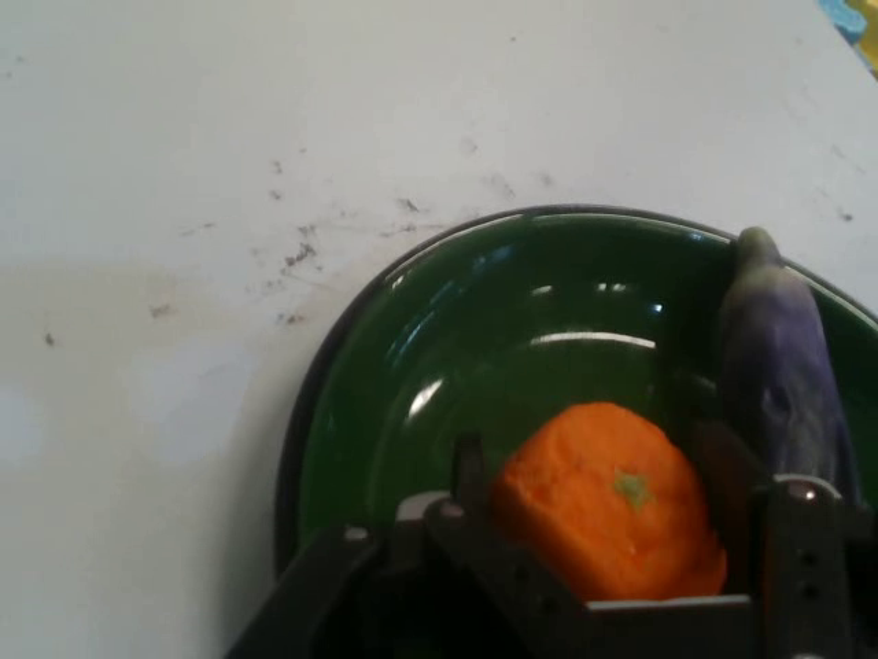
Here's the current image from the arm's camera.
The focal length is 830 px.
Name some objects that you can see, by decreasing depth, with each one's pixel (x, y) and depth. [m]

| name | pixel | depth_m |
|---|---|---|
| green bowl | [494, 326] | 0.260 |
| purple eggplant | [777, 387] | 0.232 |

